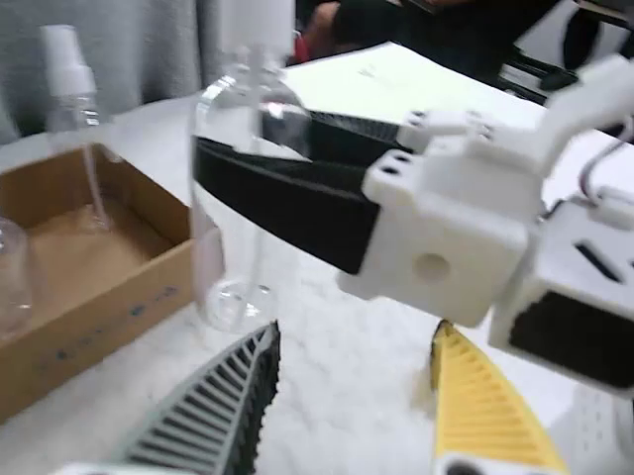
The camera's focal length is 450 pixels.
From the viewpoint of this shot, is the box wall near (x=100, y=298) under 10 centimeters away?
no

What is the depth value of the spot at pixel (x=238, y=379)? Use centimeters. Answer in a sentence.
Along the camera's viewing axis, the spot at pixel (x=238, y=379) is 9.8 centimeters out.

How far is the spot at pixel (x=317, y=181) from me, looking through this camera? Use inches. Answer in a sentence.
In this image, the depth of the spot at pixel (x=317, y=181) is roughly 4.9 inches.

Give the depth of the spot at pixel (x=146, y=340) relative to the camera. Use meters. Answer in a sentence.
The spot at pixel (x=146, y=340) is at a depth of 0.307 meters.

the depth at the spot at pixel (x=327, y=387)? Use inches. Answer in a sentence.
In this image, the depth of the spot at pixel (x=327, y=387) is roughly 12.1 inches.

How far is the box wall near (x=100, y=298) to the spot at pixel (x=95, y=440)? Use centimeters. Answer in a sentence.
The direct distance between the box wall near (x=100, y=298) and the spot at pixel (x=95, y=440) works out to 8.3 centimeters.

